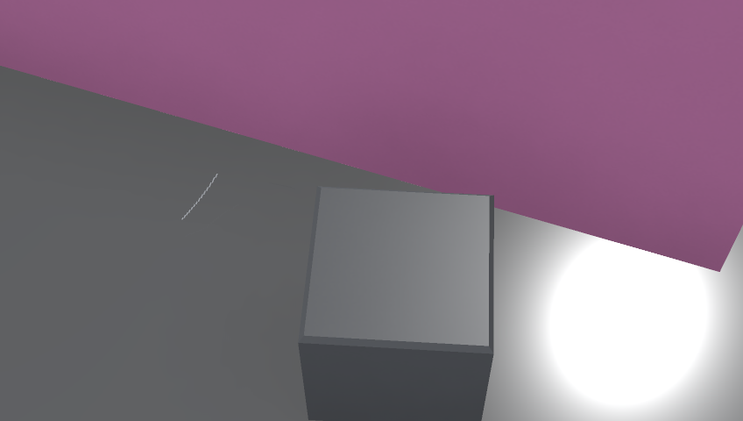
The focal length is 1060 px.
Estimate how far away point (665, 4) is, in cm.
20.2
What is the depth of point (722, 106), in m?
0.217
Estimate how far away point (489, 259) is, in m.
0.217
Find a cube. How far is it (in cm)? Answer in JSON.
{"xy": [398, 306], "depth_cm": 21.1}
